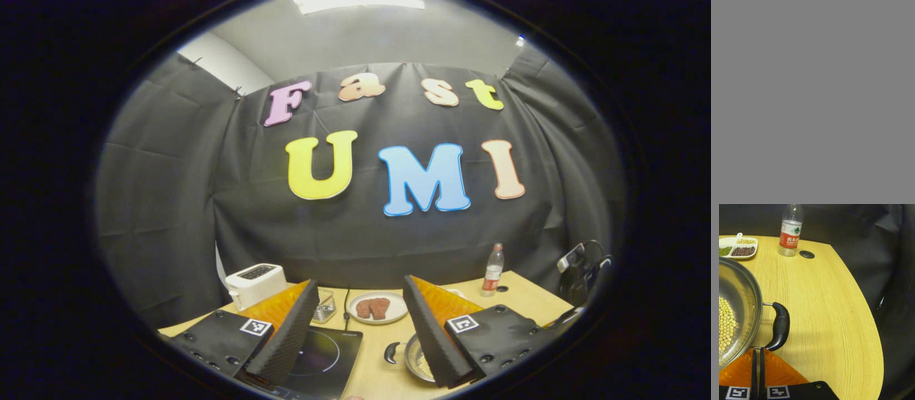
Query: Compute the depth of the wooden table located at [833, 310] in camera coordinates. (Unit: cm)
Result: 29.6 centimetres.
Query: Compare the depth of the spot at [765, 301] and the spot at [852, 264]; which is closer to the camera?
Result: The spot at [765, 301].
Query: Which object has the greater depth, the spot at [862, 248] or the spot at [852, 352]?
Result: The spot at [862, 248].
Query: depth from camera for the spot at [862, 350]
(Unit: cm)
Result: 25.1 centimetres.
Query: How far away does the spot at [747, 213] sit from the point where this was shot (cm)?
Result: 35.9 centimetres.
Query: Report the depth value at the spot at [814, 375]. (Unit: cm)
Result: 18.8 centimetres.
